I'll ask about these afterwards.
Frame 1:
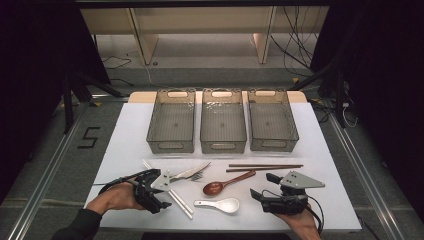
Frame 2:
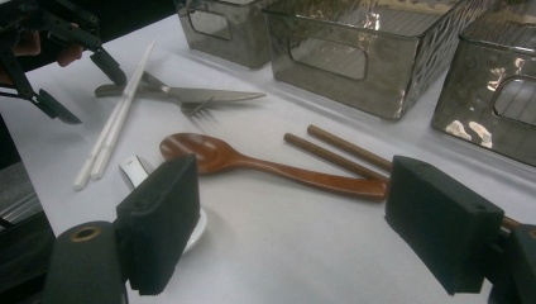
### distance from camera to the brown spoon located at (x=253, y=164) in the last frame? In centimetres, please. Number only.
21.3

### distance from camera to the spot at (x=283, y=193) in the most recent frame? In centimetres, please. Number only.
20.5

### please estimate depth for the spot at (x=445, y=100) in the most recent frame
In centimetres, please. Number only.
20.6

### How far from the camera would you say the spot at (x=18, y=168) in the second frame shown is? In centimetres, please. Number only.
124.8

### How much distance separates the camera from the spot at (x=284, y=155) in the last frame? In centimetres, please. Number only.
23.2

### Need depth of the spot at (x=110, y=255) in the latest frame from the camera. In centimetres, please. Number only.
5.3

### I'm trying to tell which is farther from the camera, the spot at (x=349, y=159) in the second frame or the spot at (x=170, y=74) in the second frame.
spot at (x=170, y=74) in the second frame

